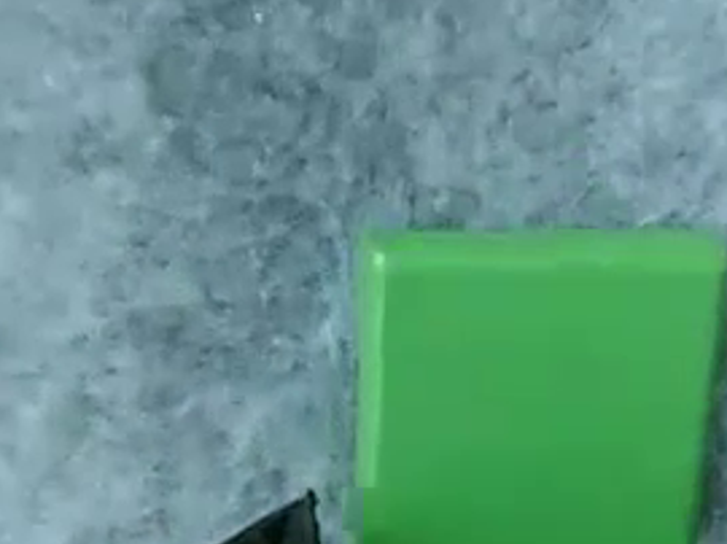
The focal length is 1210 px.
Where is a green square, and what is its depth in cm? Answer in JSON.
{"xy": [537, 364], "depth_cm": 11.8}
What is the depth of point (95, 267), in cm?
12.4
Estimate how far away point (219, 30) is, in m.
0.116
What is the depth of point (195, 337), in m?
0.126
